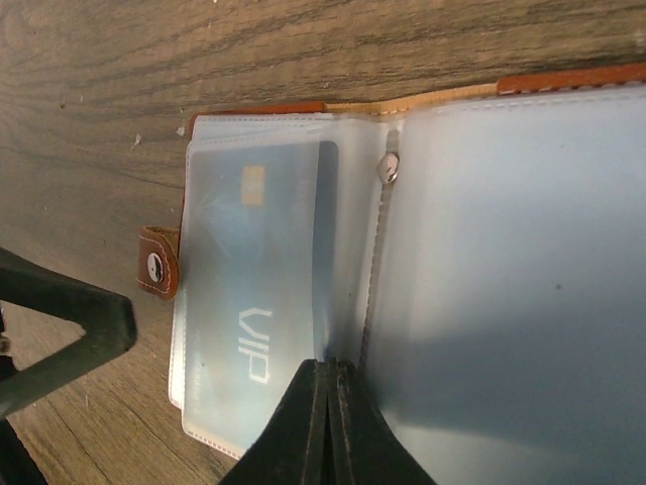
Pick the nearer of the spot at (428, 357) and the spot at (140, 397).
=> the spot at (428, 357)
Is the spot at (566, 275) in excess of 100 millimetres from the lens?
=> nope
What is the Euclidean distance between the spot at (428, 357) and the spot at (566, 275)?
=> 31 millimetres
